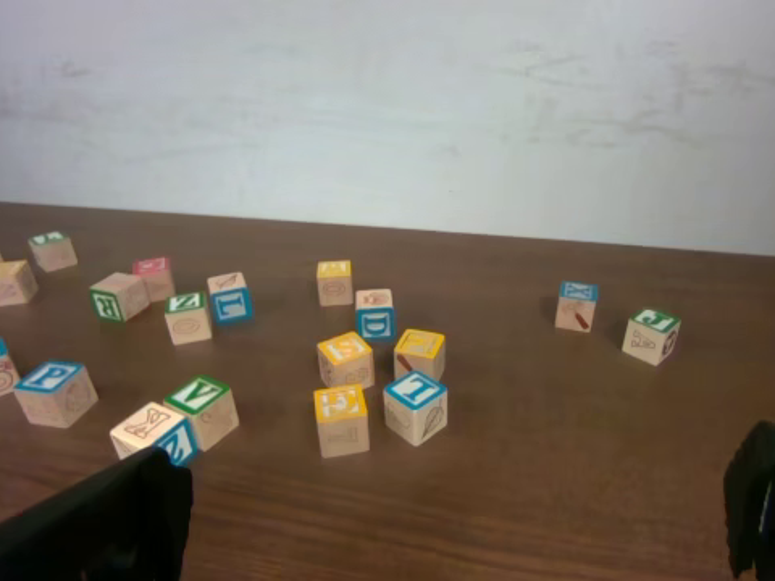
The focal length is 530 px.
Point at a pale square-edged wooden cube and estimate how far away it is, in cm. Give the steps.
Position in the image: (204, 401)
Edges: (187, 384), (227, 433)
Size in the image = √((227 - 187)² + (433 - 384)²) = 63 px
Physical size ≈ 4.0 cm
Distance = focal length · physical size / size in the image = 530 · 4.0 / 63 = 33.7 cm
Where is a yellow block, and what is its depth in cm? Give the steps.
Position in the image: (341, 404)
Edges: (314, 407), (364, 399)
Size in the image = √((364 - 314)² + (407 - 399)²) = 51 px
Physical size ≈ 3.1 cm
Distance = focal length · physical size / size in the image = 530 · 3.1 / 51 = 32.2 cm
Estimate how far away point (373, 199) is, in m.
0.63
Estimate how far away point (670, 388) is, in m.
0.39
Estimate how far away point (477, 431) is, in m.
0.35
